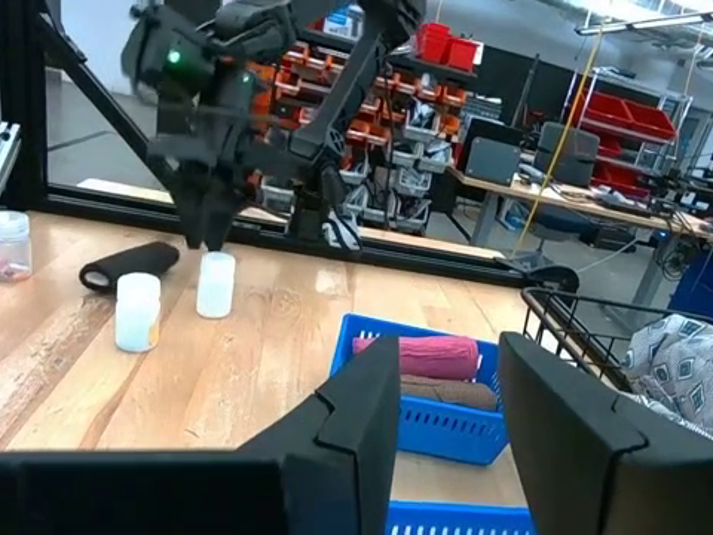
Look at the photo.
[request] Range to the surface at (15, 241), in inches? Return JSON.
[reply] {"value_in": 19.6}
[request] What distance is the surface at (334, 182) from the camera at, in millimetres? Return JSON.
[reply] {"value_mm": 666}
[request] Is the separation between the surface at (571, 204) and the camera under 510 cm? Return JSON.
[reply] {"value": true}
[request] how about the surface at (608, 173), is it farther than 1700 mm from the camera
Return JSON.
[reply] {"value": true}
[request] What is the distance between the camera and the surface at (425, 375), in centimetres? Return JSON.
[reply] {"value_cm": 40.1}
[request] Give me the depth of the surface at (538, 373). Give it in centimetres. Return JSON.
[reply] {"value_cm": 7.9}
